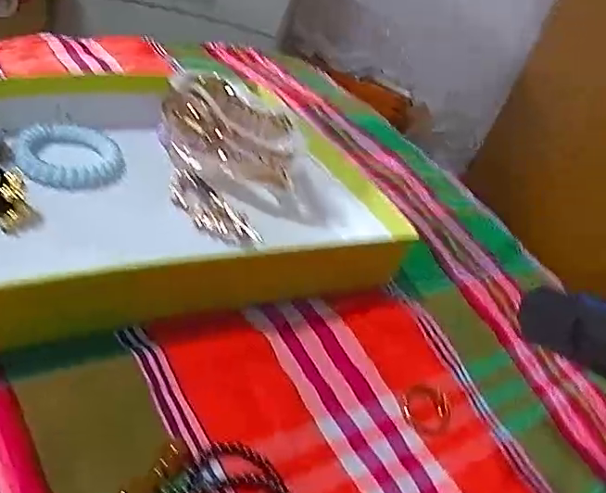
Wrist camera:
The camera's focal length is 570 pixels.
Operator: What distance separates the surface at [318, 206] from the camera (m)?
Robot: 0.306 m
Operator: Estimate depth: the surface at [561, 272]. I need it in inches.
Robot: 40.0 in
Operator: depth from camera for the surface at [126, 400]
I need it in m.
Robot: 0.165 m
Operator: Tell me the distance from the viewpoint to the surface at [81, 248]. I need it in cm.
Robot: 21.1 cm
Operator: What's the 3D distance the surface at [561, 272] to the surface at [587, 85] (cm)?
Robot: 40.8 cm
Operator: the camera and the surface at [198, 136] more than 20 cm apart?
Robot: Yes
